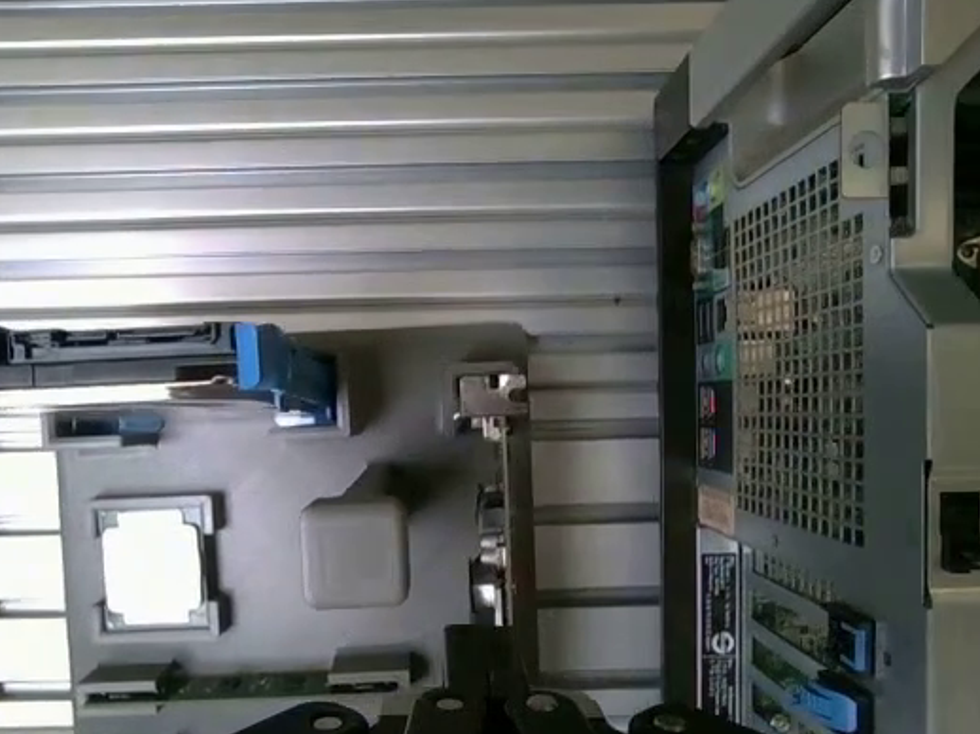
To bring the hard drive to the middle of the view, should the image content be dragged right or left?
right
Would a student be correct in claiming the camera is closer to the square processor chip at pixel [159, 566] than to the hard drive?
no
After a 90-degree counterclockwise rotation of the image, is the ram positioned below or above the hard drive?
above
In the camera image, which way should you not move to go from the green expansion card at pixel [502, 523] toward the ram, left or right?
right
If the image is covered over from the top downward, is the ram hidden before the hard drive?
no
